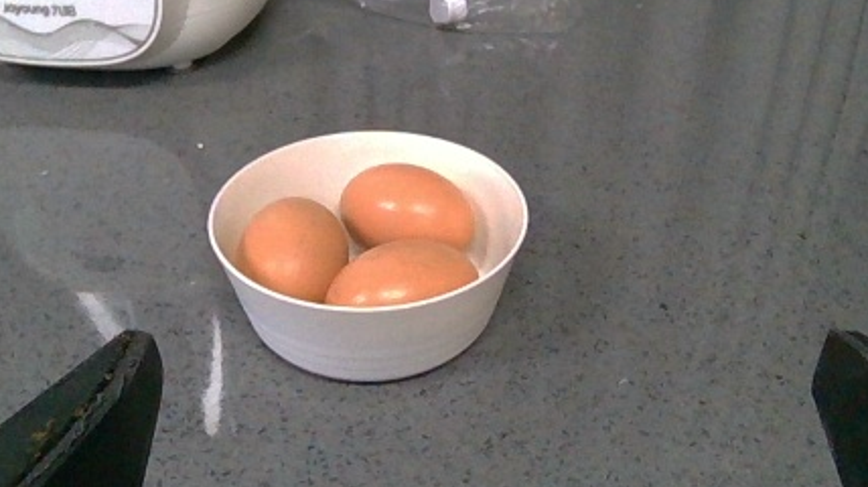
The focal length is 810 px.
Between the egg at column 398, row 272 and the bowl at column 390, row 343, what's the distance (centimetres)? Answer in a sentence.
It's about 2.4 centimeters.
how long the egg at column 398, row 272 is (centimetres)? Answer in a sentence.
I'd put the egg at column 398, row 272 at 5.0 centimeters.
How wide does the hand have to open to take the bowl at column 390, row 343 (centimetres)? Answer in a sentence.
I'd put it at 10.9 centimeters.
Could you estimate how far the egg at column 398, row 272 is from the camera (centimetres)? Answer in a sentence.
It's 27.5 centimeters away.
